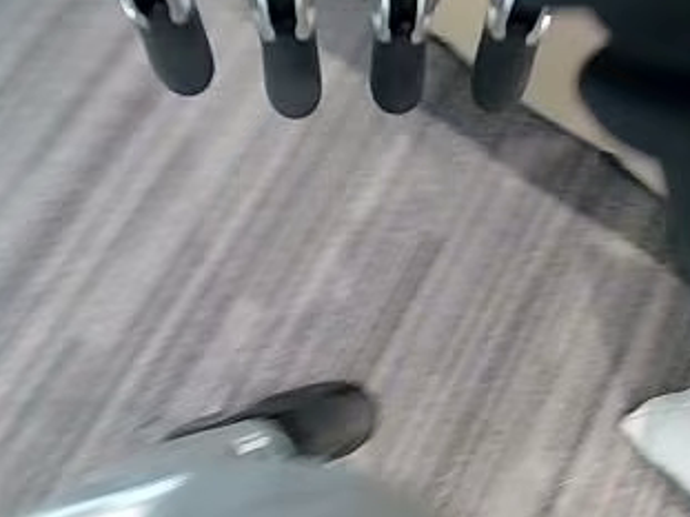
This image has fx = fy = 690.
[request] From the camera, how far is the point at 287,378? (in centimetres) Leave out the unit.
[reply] 55.7
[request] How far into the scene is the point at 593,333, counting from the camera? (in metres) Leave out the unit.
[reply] 0.622
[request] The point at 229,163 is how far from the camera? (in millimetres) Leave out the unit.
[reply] 588
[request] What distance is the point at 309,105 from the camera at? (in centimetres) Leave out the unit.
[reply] 18.7
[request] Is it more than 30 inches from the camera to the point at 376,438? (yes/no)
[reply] no
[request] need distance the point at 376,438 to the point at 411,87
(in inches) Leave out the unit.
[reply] 16.4
